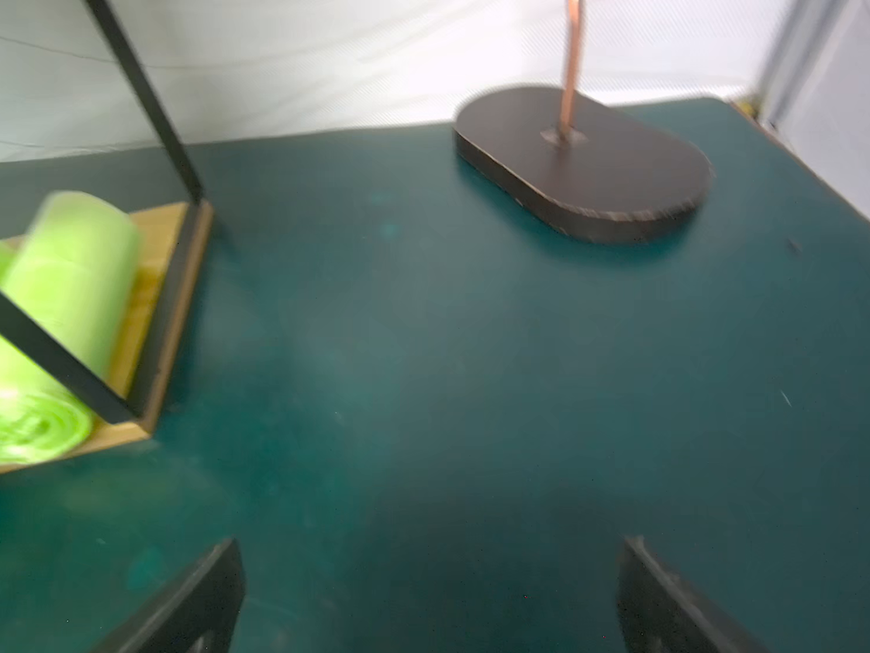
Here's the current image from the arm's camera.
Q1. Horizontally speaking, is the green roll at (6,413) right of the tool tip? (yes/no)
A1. no

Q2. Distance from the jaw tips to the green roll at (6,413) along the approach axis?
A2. In the gripper's forward direction, the gap from the tips to the green roll at (6,413) measures 72 mm.

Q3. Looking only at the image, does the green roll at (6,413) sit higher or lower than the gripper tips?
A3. The green roll at (6,413) is higher in the image.

